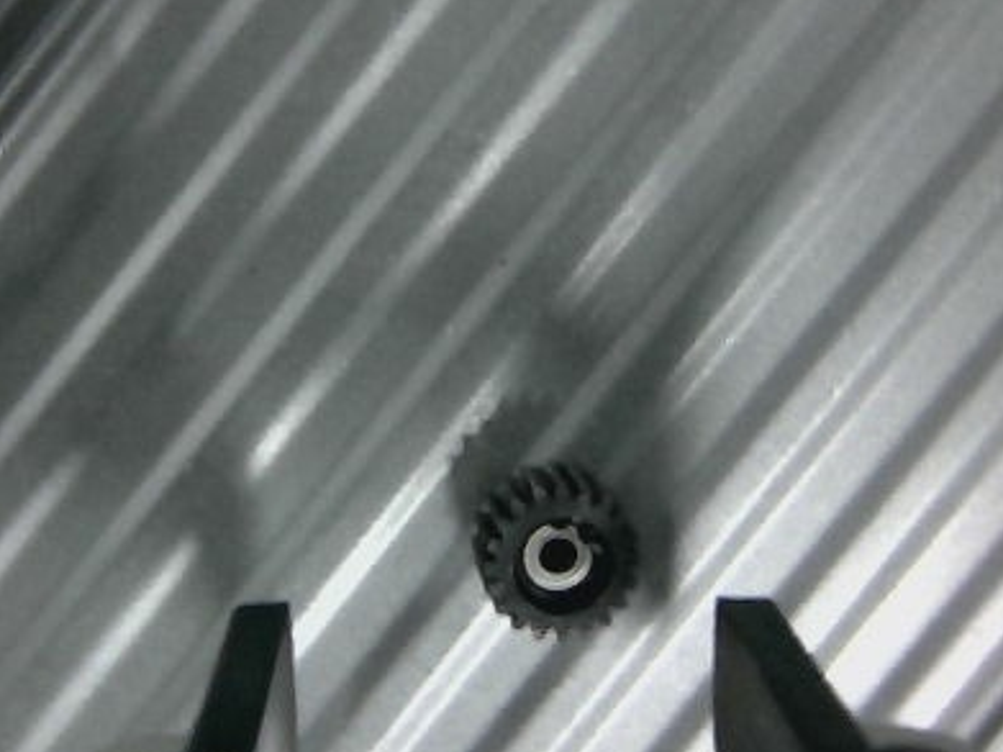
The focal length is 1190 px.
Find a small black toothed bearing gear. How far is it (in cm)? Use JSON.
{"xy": [552, 542], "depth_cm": 16.0}
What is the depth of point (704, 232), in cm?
16.5
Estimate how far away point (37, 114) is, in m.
0.162
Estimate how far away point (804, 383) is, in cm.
16.7
